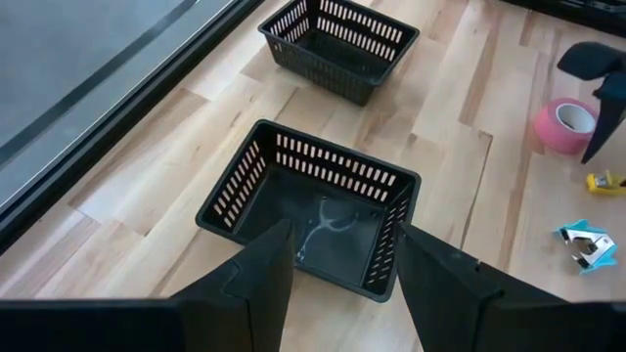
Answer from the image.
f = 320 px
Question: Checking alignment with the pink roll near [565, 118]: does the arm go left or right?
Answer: right

